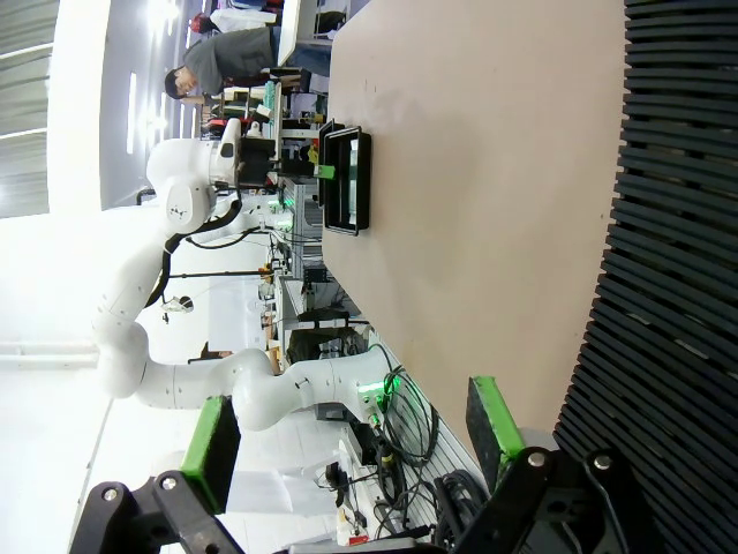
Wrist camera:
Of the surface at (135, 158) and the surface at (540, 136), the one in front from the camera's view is the surface at (540, 136).
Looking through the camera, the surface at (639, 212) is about 19.9 cm away.
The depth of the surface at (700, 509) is 14.9 cm.
